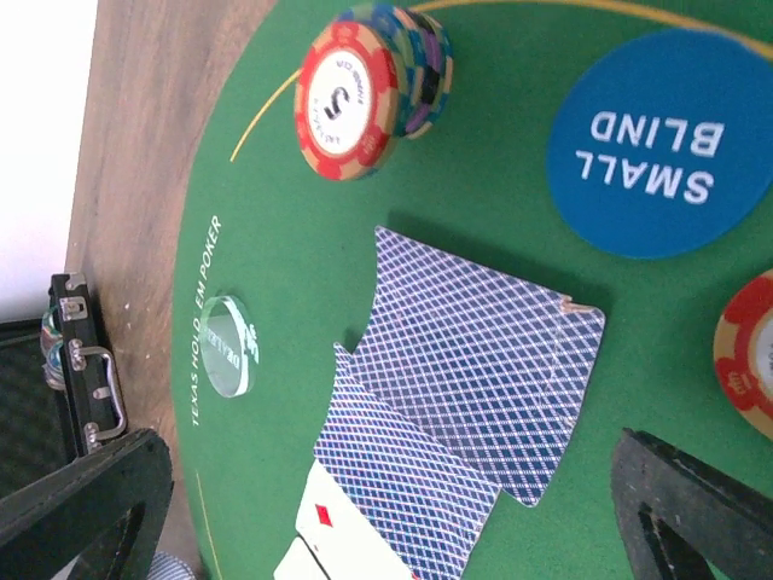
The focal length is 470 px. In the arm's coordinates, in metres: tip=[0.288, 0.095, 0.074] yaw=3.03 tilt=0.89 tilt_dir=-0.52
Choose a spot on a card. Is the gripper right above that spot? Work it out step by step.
Card: pixel (350, 550)
Going straight down, the gripper lands at: (540, 398)
Error right in the image ≈ -0.090 m
Error up in the image ≈ -0.097 m
Image right, in the arm's axes = (cos(yaw), sin(yaw)) = (cos(3.03), sin(3.03)) = (-0.994, 0.111)
Image up, in the arm's axes = (-sin(yaw), cos(yaw)) = (-0.111, -0.994)
Move = error right × image right + error up × image up = -0.090 × (-0.994, 0.111) + (-0.097) × (-0.111, -0.994) = (0.100, 0.086) m
Target = tip + move = (0.288, 0.095) + (0.100, 0.086) = (0.388, 0.181) m
Length of the move = √(0.100² + 0.086²) = 0.132 m
Lined up (within 0.02 m)? 0.132 ≥ 0.02, so no
